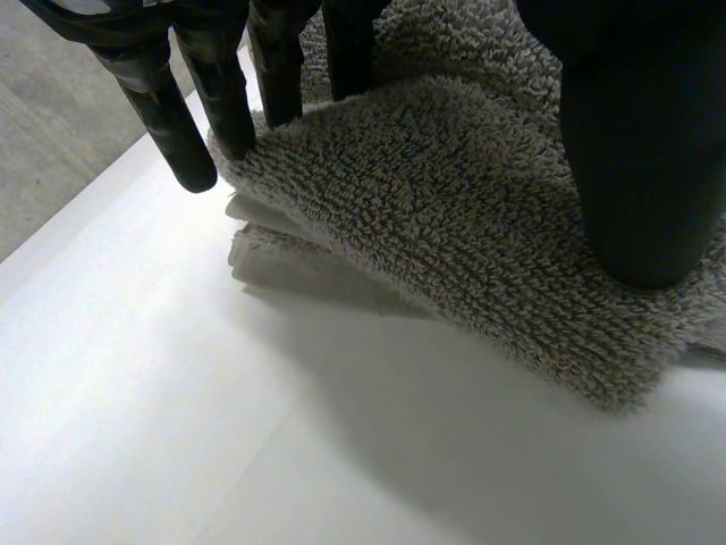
The depth of the spot at [45, 106] is fifty-two centimetres.
The spot at [169, 246] sits thirty-one centimetres from the camera.
Weighing the spot at [72, 87] against the spot at [90, 354] for camera distance, the nearer is the spot at [90, 354].
The distance separating the spot at [72, 87] and the spot at [68, 61] is roughly three centimetres.
